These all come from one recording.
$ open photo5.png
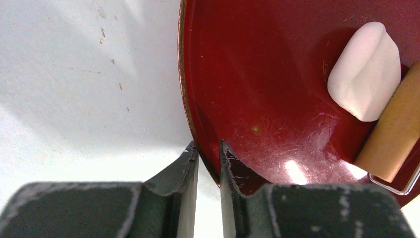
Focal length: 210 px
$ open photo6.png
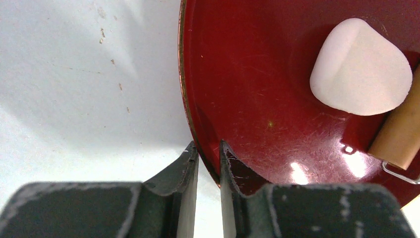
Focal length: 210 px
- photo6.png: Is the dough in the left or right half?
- Right
